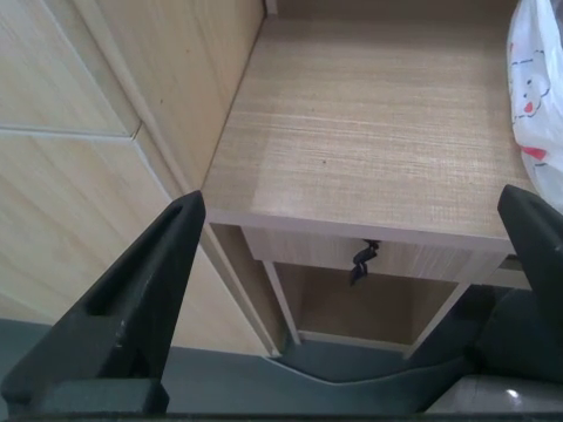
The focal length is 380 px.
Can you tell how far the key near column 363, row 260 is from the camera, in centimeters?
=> That's 36.3 cm.
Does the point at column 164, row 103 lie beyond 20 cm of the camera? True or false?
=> true
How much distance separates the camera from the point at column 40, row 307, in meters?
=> 0.710 m from the camera.
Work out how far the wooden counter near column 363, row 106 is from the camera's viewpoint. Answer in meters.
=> Approximately 0.401 m.
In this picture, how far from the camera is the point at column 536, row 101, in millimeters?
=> I'd say 300 mm.
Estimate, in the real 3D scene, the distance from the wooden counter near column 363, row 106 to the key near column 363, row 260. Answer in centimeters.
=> Estimated: 16.5 cm.
